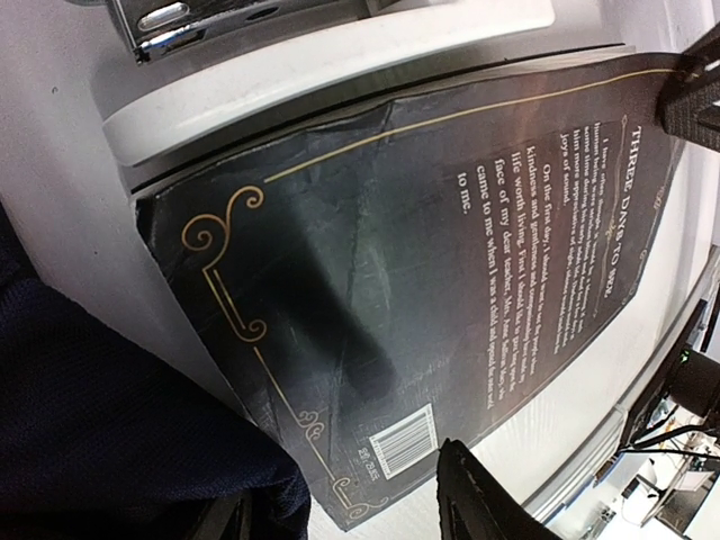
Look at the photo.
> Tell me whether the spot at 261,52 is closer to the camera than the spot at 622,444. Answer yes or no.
yes
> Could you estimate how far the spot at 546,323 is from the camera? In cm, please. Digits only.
13.5
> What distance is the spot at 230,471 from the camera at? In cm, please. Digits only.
7.4
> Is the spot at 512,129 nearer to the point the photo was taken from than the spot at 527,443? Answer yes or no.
yes
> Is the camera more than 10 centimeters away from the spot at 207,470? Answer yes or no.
no
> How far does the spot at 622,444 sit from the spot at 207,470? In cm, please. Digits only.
44.4
